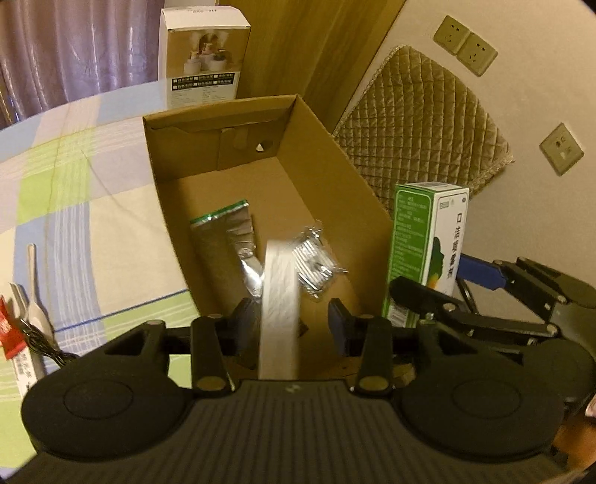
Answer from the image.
How do the open cardboard box at x=335, y=178 and the quilted chair at x=421, y=119 compare, which is closer to the camera? -> The open cardboard box
How do the white product box at x=205, y=60 and the surface at x=260, y=53 compare, which is closer to the camera? -> The white product box at x=205, y=60
How do the surface at x=148, y=305 and the surface at x=324, y=276 compare, which is closer to the camera? -> The surface at x=148, y=305
How do the surface at x=316, y=366 and the surface at x=353, y=24 compare, which is closer to the camera? -> The surface at x=316, y=366
How do the surface at x=327, y=134 and the surface at x=96, y=74 compare, which is closer to the camera? -> The surface at x=327, y=134
How far are the white product box at x=205, y=60 and the silver-green sachet at x=227, y=231 from each other? (in mm) -> Roughly 282 mm
